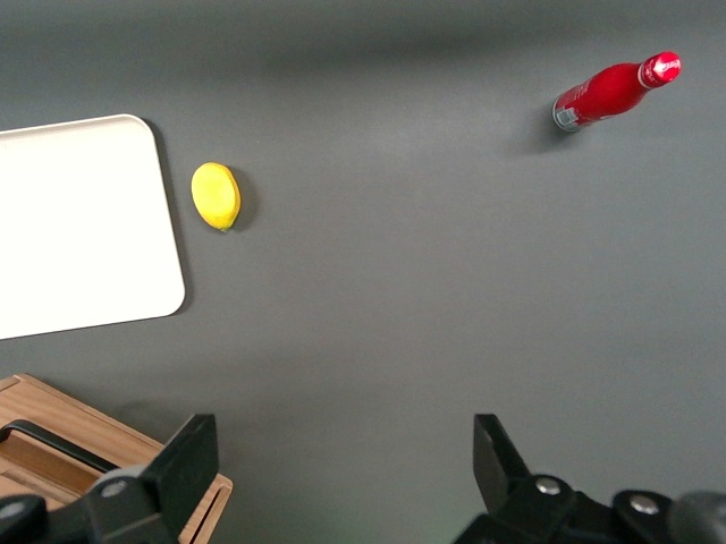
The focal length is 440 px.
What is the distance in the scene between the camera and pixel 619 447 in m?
0.66

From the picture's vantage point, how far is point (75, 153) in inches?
22.52

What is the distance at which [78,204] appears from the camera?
580mm

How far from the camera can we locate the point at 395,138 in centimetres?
58.4

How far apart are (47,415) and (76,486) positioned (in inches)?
5.13

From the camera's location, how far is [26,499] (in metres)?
0.10

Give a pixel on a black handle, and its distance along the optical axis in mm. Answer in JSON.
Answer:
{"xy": [52, 441], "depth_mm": 506}

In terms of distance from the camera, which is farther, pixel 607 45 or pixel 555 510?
pixel 607 45

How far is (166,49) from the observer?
560 millimetres

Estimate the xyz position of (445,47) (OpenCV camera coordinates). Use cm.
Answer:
(10.1, -29.6, 56.9)

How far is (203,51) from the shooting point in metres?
0.56

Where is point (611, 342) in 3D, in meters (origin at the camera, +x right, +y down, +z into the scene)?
(0.356, 0.103, 0.634)

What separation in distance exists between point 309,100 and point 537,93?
0.30m

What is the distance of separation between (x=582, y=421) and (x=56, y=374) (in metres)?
0.77

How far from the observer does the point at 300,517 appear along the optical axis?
65.9 cm

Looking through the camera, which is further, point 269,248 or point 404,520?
point 404,520

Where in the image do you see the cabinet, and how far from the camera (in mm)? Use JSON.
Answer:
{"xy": [126, 459], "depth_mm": 574}

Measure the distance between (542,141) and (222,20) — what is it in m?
0.45

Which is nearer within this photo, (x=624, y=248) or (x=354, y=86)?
(x=354, y=86)
